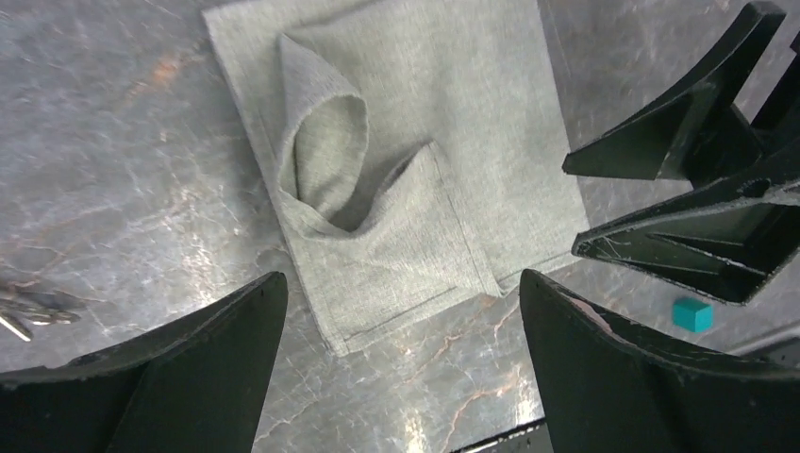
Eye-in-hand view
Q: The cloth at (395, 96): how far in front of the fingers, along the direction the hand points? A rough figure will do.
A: 0.18 m.
